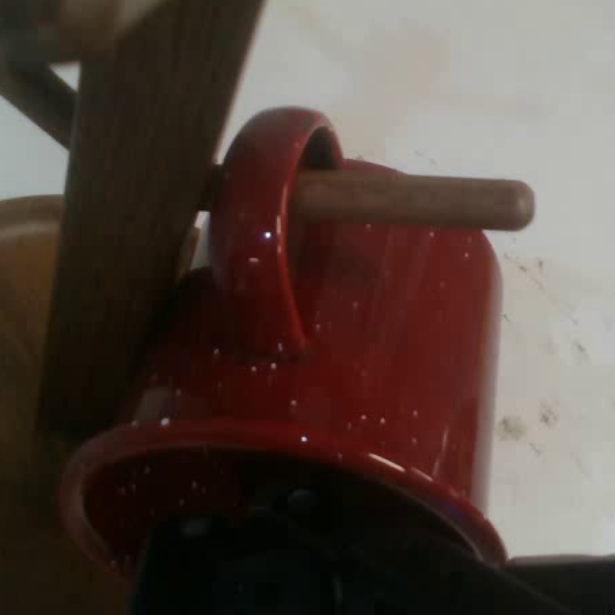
### A box must be placed so both the looped handle at (257,221) and the smooth round-ended peg at (413,205) are to its right in the image. Which one should it sit just beside, the looped handle at (257,221) or the smooth round-ended peg at (413,205)?
[A] the looped handle
[B] the smooth round-ended peg
A

### If a card slides sideways across the lens and the looped handle at (257,221) is still visible after the smooth round-ended peg at (413,205) is hidden, which side did the card come from, right or left?
[A] right
[B] left
A

